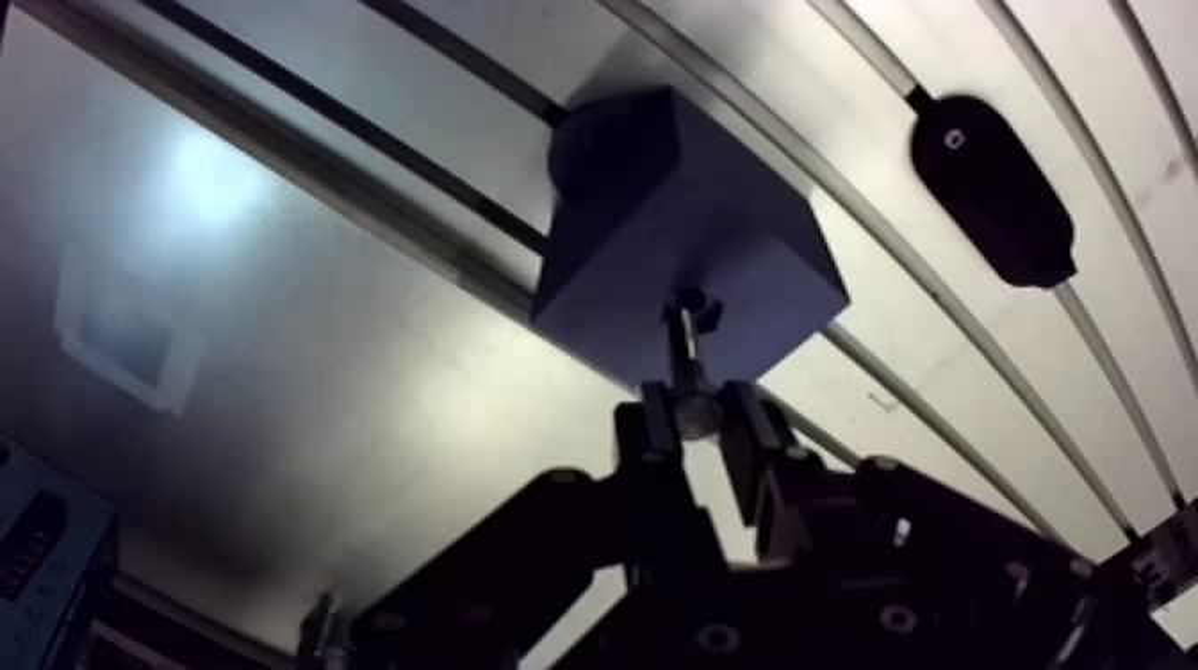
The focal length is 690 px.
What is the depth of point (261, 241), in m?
0.277
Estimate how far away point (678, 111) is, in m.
0.216
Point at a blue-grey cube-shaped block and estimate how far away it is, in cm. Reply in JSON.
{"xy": [680, 218], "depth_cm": 19.2}
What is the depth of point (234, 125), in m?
0.250
